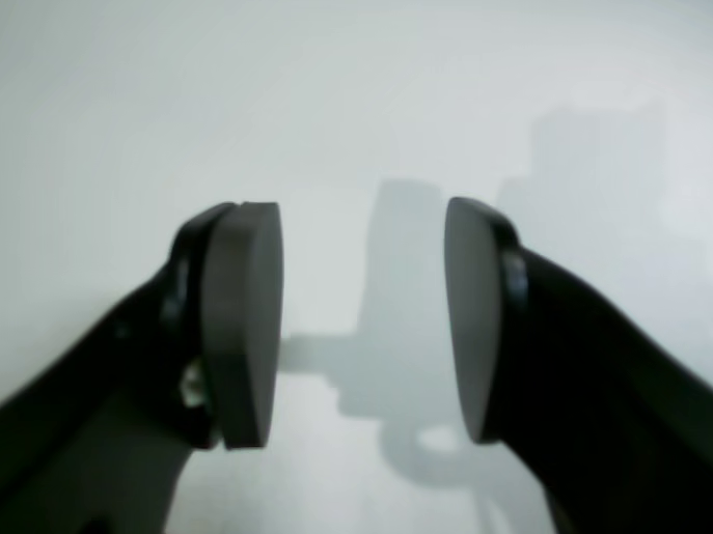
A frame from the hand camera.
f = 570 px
Need depth of pixel (61, 93) from the camera. No need to be exact. Answer in a sentence.

That's 229 mm.

Is the camera more than 300 mm away from pixel (389, 158)?

No

Give the 3D distance separating pixel (319, 117) and pixel (61, 93). No need to be exact. Answer in a sentence.

The distance is about 107 mm.

Work out how far pixel (115, 282) is from pixel (149, 15). No need to be exact. Answer in a sentence.

They're about 111 mm apart.

How far back from the lens is pixel (688, 90)? No need to be exact. Tell me briefly.

Close to 224 mm.

